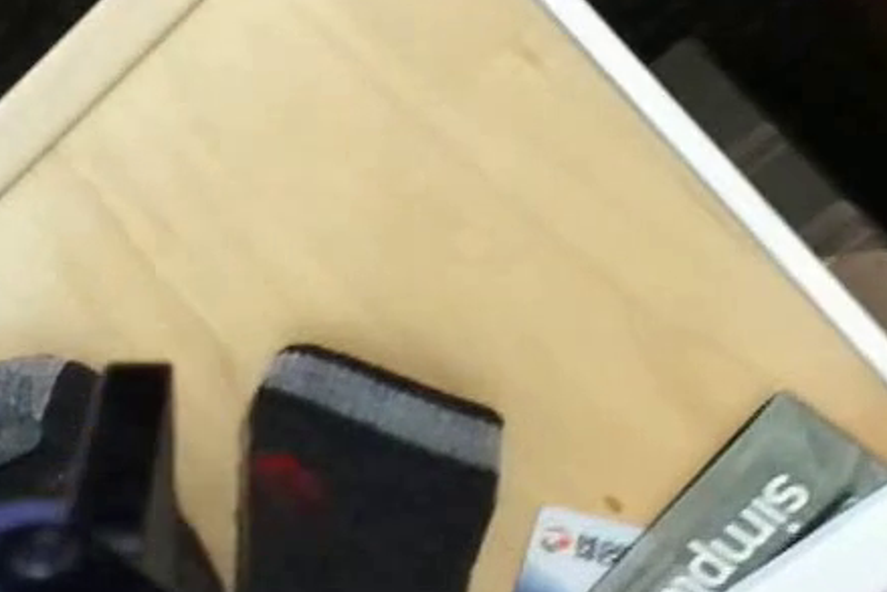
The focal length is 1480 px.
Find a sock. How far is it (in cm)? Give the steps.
Pixel: (366, 504)
Endpoints: (241, 500), (473, 561)
Size in pixels = √((473 − 241)² + (561 − 500)²) = 240 px
Physical size ≈ 6.8 cm
Distance = focal length × physical size ÷ size in pixels = 1480 × 6.8 ÷ 240 = 41.9 cm
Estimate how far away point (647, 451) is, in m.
0.441
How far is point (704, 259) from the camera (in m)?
0.421
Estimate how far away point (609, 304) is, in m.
0.428
